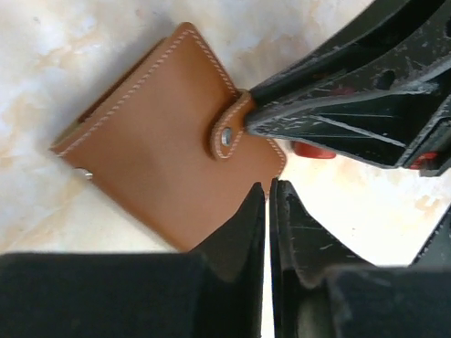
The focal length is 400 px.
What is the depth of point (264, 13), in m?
0.229
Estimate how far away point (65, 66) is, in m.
0.162
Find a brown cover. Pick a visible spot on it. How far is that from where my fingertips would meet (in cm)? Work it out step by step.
Where the fingertips would meet: at (273, 190), depth ≈ 14.9 cm
Brown cover: at (179, 177), depth ≈ 18.5 cm
Ahead = object depth − fingertip depth = 18.5 − 14.9 = 3.6 cm
Right of the fingertips ≈ -4.4 cm
Down from the fingertips ≈ -0.1 cm
Distance = √(ahead² + right² + down²) = √(3.6² + (-4.4)² + (-0.1)²) = 5.7 cm
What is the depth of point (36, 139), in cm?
15.8
